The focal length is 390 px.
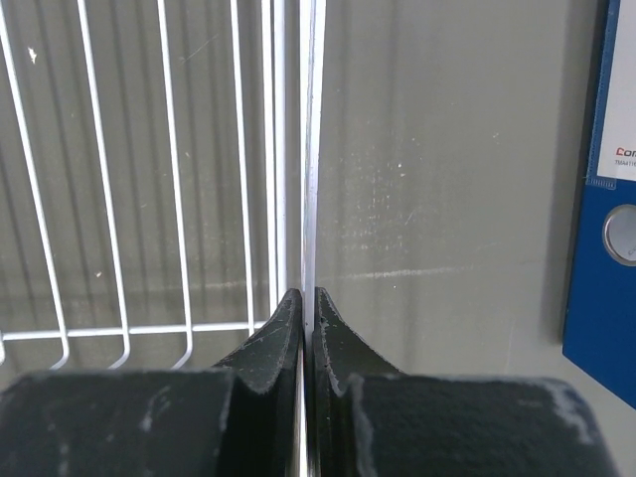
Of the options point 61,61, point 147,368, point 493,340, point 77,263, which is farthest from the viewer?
point 493,340

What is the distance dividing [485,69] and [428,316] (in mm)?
140

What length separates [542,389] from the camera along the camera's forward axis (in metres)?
0.033

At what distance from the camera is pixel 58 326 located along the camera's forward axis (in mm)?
209

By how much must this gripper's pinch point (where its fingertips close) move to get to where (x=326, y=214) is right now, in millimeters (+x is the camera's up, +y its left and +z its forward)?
(35, -8, 61)

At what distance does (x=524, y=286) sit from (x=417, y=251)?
74 mm

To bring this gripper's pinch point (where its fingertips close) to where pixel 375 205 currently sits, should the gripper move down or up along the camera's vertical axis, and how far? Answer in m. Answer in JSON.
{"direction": "up", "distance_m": 0.040}

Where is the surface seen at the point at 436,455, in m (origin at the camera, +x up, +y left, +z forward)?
(-0.016, -0.009, 0.030)

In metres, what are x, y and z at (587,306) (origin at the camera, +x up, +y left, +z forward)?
(-0.037, -0.154, 0.220)

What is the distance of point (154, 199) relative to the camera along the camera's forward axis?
198 mm

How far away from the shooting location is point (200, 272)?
21.1 cm

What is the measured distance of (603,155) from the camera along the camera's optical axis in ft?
0.651

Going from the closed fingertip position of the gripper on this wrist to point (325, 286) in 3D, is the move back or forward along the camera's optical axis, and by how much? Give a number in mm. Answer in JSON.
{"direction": "forward", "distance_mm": 73}

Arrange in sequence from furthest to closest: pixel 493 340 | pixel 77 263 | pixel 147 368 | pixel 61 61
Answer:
pixel 493 340 > pixel 147 368 > pixel 77 263 > pixel 61 61

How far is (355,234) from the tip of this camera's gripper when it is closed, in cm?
7.5

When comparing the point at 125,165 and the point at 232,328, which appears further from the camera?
the point at 232,328

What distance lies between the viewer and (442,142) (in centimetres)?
20.7

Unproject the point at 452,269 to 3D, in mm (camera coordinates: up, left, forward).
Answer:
(-16, -79, 228)

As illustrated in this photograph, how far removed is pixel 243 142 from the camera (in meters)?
0.195

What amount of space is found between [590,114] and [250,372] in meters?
0.234

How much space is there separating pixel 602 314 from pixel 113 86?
0.277m

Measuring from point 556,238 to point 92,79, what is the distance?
262mm

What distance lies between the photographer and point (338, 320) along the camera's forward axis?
0.107 metres

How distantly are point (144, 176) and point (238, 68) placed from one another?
7.1 cm

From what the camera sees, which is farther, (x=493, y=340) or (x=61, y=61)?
(x=493, y=340)

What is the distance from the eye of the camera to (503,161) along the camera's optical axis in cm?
21.3
